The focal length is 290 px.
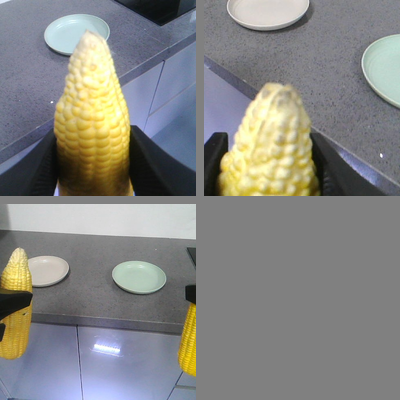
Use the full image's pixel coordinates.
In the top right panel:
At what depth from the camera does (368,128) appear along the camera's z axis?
475 millimetres

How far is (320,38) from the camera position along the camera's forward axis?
62.1 centimetres

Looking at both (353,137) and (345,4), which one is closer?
(353,137)

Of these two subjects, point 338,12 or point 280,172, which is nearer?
point 280,172

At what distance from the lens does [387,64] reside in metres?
0.559

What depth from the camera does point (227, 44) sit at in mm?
609

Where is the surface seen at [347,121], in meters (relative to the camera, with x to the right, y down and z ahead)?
(0.072, 0.038, 0.481)

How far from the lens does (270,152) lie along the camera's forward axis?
0.082 meters

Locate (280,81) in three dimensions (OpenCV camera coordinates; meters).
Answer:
(-0.040, -0.031, 0.534)

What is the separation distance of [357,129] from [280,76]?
0.170 m

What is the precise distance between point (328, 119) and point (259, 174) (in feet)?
1.325

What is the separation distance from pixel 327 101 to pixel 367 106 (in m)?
0.064

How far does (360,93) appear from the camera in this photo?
51.9cm

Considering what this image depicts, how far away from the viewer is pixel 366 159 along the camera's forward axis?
1.444 feet

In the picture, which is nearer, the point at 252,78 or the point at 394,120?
the point at 394,120

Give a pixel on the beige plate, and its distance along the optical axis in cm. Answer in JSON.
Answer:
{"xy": [268, 6], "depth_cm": 69.7}

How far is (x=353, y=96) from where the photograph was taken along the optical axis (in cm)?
51.5

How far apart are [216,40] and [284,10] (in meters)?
0.183
